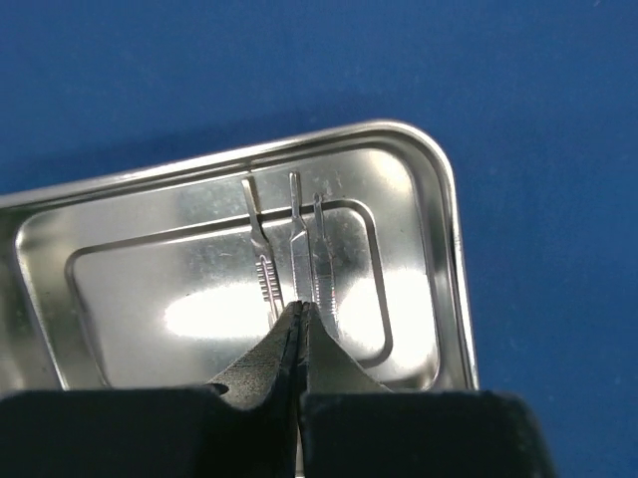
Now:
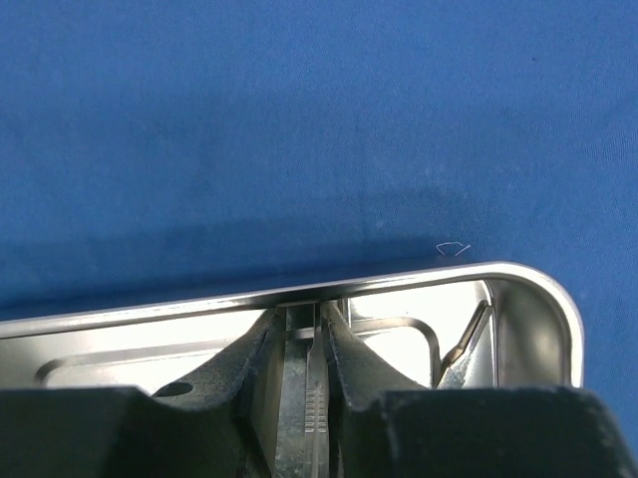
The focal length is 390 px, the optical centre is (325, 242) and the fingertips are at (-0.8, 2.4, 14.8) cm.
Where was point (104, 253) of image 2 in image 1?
[107, 158]
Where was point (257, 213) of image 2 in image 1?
[218, 118]
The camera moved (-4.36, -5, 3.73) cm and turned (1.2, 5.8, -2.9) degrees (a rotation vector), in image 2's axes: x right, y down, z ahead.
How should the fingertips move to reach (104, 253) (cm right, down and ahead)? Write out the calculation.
In image 1: (107, 158)
Lens distortion: small
Without the rotation = (107, 158) rotated by (-1.2, -5.8, 2.9) degrees = (58, 149)
Parallax in y = 149 - 253 = -104 px
Pixels from centre = 149 - 242 = -93 px
Depth = (focal length * move down - pixels from centre * move ahead) / parallax = (390 * (-5) - (-93) * 3.73) / (-104) = (-1950 - (-346.89)) / (-104) = -1603.11 / (-104) = 15.4 cm
Right of the camera = (x - centre x) * depth / focal length = (104 - 325) * 15.4 / 390 = -8.7 cm
Down from the camera = (y - centre y) * depth / focal length = (253 - 242) * 15.4 / 390 = 0.4 cm
Offset = (right, down, depth) - fingertips = (-8.7, 0.4, 15.4) - (-0.8, 2.4, 14.8) = (-7.9, -2.0, 0.6) cm
Between the fingers? no
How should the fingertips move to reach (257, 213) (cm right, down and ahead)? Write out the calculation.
In image 1: (218, 118)
Lens distortion: small
Without the rotation = (218, 118) rotated by (-1.2, -5.8, 2.9) degrees = (182, 117)
Parallax in y = 117 - 213 = -96 px
Pixels from centre = 117 - 242 = -125 px
Depth = (focal length * move down - pixels from centre * move ahead) / parallax = (390 * (-5) - (-125) * 3.73) / (-96) = (-1950 - (-466.25)) / (-96) = -1483.75 / (-96) = 15.5 cm
Right of the camera = (x - centre x) * depth / focal length = (257 - 325) * 15.5 / 390 = -2.7 cm
Down from the camera = (y - centre y) * depth / focal length = (213 - 242) * 15.5 / 390 = -1.2 cm
Offset = (right, down, depth) - fingertips = (-2.7, -1.2, 15.5) - (-0.8, 2.4, 14.8) = (-1.9, -3.6, 0.7) cm
Between the fingers? no
